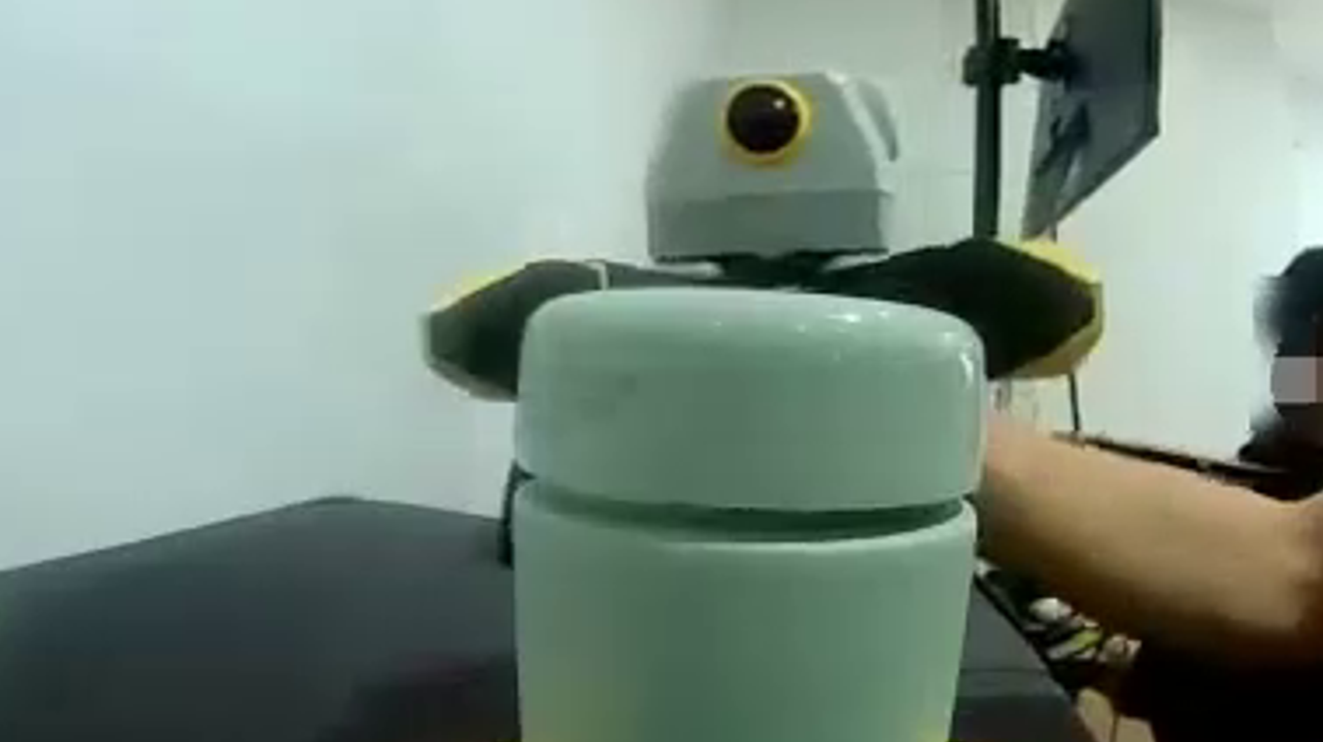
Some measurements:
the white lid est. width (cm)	2.1
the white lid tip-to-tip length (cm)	5.2
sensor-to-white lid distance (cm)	7.2
